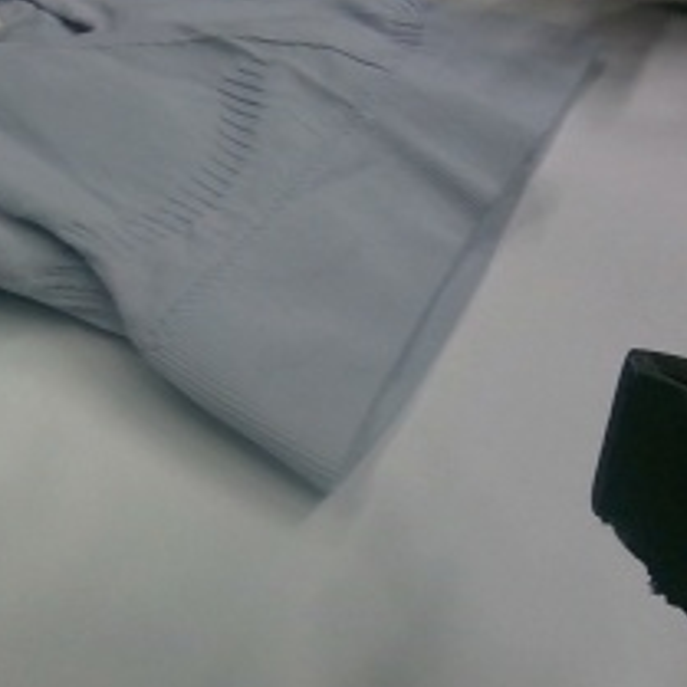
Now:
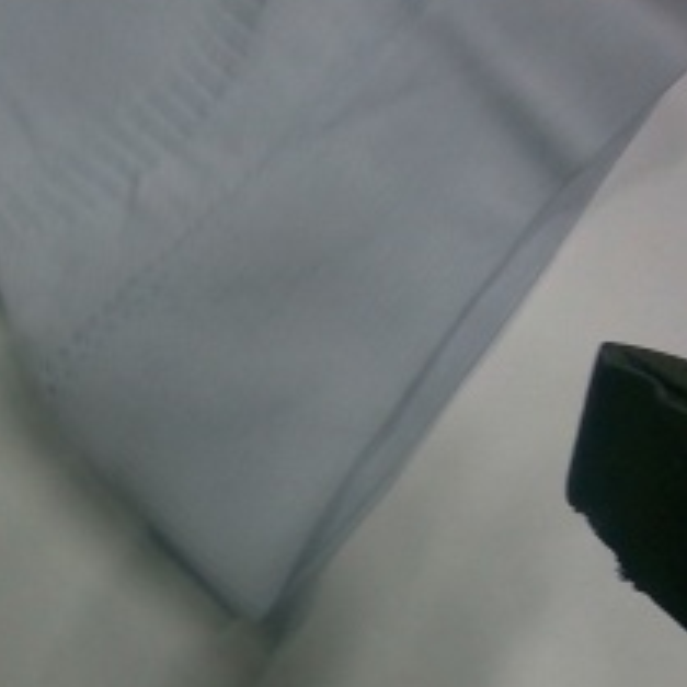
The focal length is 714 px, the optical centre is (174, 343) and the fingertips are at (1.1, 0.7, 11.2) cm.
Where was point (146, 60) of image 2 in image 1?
[183, 157]
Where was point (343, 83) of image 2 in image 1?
[318, 162]
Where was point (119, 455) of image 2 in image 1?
[210, 378]
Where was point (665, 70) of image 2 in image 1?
[528, 140]
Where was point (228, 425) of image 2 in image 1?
[284, 363]
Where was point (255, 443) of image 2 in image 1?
[306, 373]
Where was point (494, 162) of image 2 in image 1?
[429, 206]
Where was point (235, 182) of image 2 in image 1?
[258, 221]
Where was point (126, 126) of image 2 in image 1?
[177, 194]
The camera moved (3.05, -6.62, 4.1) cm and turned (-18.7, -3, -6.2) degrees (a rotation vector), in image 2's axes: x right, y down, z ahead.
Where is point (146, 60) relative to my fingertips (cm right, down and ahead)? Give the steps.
Match in image 1: (183, 157)
Lens distortion: small
Without the rotation = (183, 157) rotated by (18.7, 3, 6.2) degrees = (262, -122)
Parallax in y = -122 − 60 = -182 px
Pixels from centre = -122 − 343 = -465 px
Depth = (focal length × move down − pixels from centre × move ahead) / parallax = (714 × (-6.62) − (-465) × 4.1) / (-182) = (-4726.68 − (-1906.5)) / (-182) = -2820.18 / (-182) = 15.5 cm
Right of the camera = (x − centre x) × depth / focal length = (146 − 174) × 15.5 / 714 = -0.6 cm
Down from the camera = (y − centre y) × depth / focal length = (60 − 343) × 15.5 / 714 = -6.1 cm
From the fingertips = (right, down, depth) − fingertips = (-0.6, -6.1, 15.5) − (1.1, 0.7, 11.2) = (-1.7, -6.8, 4.3) cm
Would closing now pinch that exact spot? no
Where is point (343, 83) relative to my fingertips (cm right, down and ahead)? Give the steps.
Match in image 1: (318, 162)
Lens distortion: small
Without the rotation = (318, 162) rotated by (18.7, 3, 6.2) degrees = (419, -101)
Parallax in y = -101 − 83 = -184 px
Pixels from centre = -101 − 343 = -444 px
Depth = (focal length × move down − pixels from centre × move ahead) / parallax = (714 × (-6.62) − (-444) × 4.1) / (-184) = (-4726.68 − (-1820.4)) / (-184) = -2906.28 / (-184) = 15.8 cm
Right of the camera = (x − centre x) × depth / focal length = (343 − 174) × 15.8 / 714 = 3.7 cm
Down from the camera = (y − centre y) × depth / focal length = (83 − 343) × 15.8 / 714 = -5.8 cm
From the fingertips = (right, down, depth) − fingertips = (3.7, -5.8, 15.8) − (1.1, 0.7, 11.2) = (2.6, -6.5, 4.6) cm
Would closing now pinch that exact spot? no
